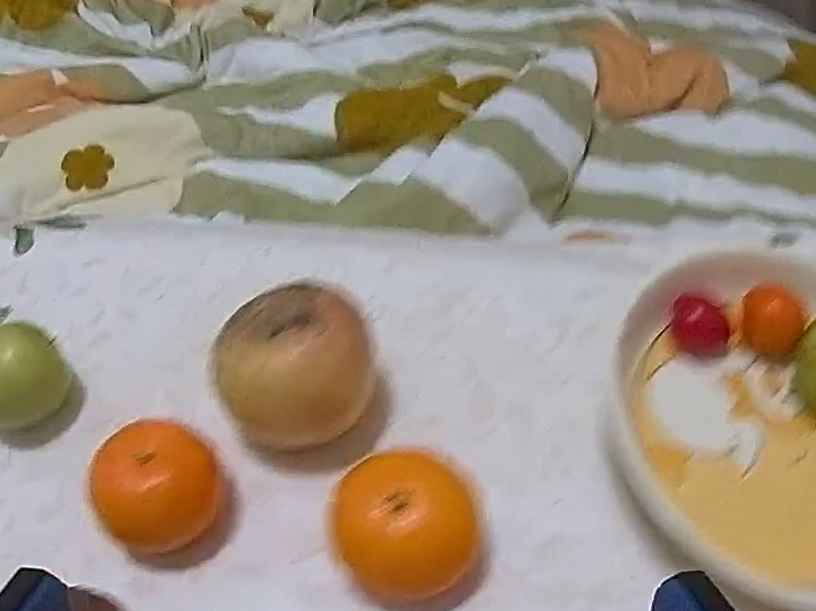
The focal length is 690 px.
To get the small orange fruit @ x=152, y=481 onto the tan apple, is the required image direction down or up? Up.
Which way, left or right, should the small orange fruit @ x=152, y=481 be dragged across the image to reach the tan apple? Right.
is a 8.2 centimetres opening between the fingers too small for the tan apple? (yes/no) No.
